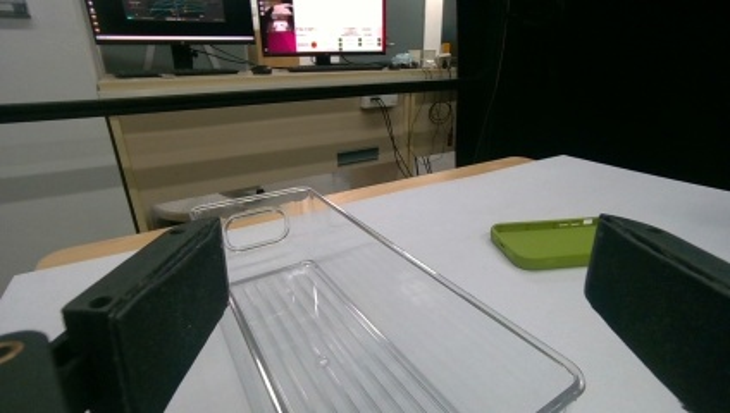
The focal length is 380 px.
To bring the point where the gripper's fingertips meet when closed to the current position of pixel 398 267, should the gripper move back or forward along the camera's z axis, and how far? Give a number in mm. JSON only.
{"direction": "forward", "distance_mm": 109}

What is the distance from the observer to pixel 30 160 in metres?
1.100

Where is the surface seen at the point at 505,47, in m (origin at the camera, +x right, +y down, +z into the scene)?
(0.546, -0.620, 1.454)

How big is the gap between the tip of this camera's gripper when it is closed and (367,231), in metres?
0.133

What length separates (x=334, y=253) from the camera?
1.003 feet

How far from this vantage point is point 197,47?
1.918 metres

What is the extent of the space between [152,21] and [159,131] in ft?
1.722

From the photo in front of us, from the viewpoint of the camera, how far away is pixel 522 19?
4.589 ft

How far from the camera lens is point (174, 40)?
1.526 m

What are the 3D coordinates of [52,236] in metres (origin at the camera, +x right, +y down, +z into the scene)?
(-1.001, 0.099, 1.183)

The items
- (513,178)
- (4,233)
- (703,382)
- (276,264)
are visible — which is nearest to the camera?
(703,382)

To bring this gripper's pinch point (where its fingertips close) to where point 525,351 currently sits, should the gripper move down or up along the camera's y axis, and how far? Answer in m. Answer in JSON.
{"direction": "down", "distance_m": 0.052}

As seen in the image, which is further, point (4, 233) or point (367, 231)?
point (4, 233)

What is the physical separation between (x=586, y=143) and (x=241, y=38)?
4.794 ft

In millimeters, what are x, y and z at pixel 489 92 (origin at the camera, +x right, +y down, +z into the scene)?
(508, -465, 1526)

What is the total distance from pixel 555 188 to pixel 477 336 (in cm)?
43.0

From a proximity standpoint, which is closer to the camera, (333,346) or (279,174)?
(333,346)

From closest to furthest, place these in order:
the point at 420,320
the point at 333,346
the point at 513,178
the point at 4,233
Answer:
the point at 420,320 < the point at 333,346 < the point at 513,178 < the point at 4,233

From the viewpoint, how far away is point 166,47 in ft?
5.869

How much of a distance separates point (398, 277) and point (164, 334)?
17.0 centimetres

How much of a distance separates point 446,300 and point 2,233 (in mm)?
1466

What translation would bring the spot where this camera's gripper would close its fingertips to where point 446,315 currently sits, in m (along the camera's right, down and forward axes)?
(0.032, 0.049, 0.079)

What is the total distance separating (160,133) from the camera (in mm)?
1289

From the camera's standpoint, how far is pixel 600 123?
1.220 metres

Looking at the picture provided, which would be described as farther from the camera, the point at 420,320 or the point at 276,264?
the point at 276,264

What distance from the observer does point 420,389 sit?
0.212 m

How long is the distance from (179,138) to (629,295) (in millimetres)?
1462
